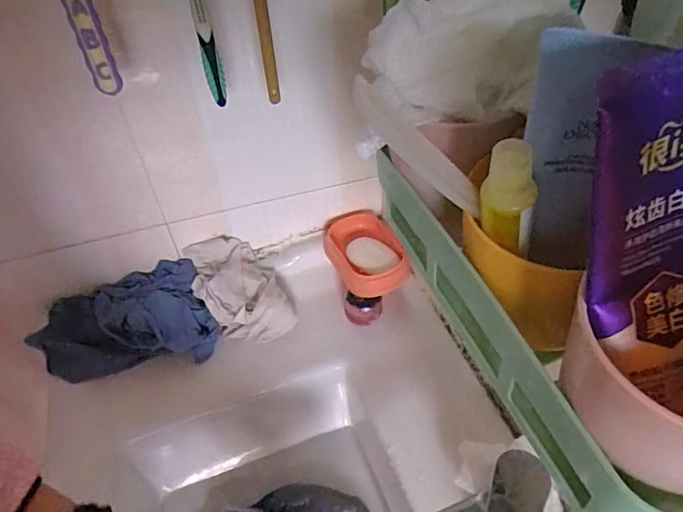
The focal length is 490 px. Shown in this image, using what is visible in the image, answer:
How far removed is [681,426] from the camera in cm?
13.1

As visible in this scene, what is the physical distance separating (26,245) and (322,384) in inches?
15.07

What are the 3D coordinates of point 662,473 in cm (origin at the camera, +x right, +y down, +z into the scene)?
(10.4, 7.0, 15.4)

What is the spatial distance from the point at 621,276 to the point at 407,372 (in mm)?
469

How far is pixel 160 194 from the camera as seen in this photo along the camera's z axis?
23.87 inches

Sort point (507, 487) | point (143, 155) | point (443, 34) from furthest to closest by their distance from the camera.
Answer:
point (143, 155), point (507, 487), point (443, 34)

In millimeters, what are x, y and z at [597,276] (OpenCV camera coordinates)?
(81, 6, 153)

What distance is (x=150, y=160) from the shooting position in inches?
22.80

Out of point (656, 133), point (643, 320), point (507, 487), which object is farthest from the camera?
point (507, 487)

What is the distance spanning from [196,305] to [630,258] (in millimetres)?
558

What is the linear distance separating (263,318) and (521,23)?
18.88 inches

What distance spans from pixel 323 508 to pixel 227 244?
1.143ft

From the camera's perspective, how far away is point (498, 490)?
0.355m

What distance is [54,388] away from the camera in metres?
0.701

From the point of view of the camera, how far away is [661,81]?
12.3cm

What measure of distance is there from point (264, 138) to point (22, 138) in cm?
25.0

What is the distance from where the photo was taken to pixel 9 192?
0.553 metres

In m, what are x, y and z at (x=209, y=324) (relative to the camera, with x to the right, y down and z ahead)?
(-0.165, 0.086, 0.626)

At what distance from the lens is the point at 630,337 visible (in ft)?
0.525

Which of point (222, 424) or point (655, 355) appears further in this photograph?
point (222, 424)

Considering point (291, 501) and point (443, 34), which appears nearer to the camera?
point (443, 34)

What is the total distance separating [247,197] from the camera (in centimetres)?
64.1
